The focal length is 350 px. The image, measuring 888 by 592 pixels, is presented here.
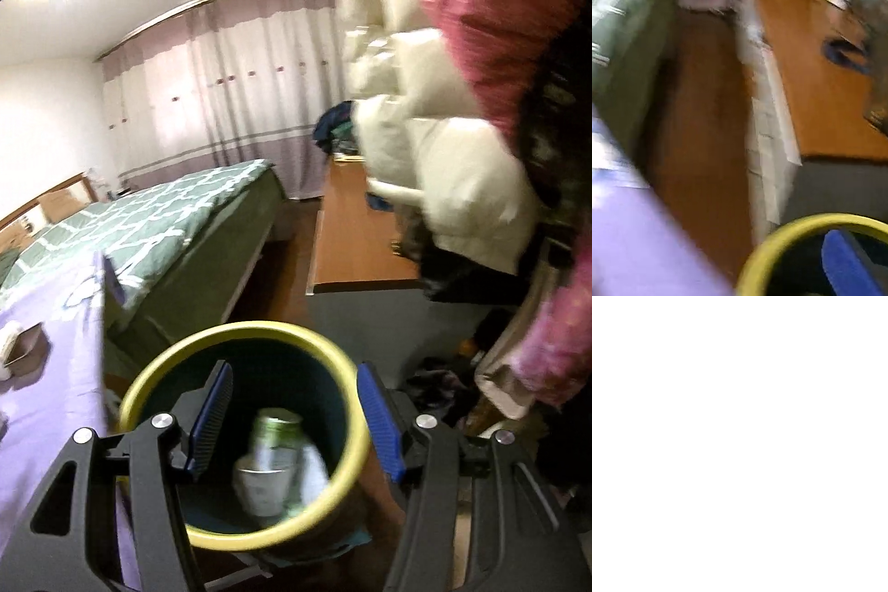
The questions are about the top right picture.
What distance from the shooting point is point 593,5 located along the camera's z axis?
1.073m

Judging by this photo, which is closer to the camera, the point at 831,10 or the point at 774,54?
the point at 774,54

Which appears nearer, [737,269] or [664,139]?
[737,269]

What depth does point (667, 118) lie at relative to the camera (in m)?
1.655

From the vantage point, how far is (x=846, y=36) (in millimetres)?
1150

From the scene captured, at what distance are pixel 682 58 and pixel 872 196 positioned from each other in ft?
5.577

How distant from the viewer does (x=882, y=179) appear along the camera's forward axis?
69.4cm

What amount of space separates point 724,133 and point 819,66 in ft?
2.557

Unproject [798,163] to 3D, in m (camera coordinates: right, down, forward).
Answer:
(0.113, 0.030, 0.660)

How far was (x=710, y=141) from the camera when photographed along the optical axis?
157.8 cm

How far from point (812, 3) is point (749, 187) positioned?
0.833 m

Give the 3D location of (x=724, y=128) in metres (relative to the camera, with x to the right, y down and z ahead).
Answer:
(-0.073, -0.092, 1.665)

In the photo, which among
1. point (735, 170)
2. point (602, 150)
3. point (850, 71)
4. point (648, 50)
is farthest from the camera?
point (735, 170)

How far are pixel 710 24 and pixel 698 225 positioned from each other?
187.7cm

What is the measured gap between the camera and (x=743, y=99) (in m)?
1.876

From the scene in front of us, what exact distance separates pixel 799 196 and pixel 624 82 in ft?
2.101

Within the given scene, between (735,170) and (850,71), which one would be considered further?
(735,170)

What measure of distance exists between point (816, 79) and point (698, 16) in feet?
6.961

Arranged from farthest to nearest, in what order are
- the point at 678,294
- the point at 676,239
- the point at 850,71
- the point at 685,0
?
the point at 685,0
the point at 850,71
the point at 676,239
the point at 678,294

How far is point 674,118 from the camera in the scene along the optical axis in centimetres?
166.4

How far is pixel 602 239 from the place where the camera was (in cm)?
26.0

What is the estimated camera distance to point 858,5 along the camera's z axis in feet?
4.804

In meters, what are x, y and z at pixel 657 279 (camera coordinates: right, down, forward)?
(-0.059, 0.099, 0.244)
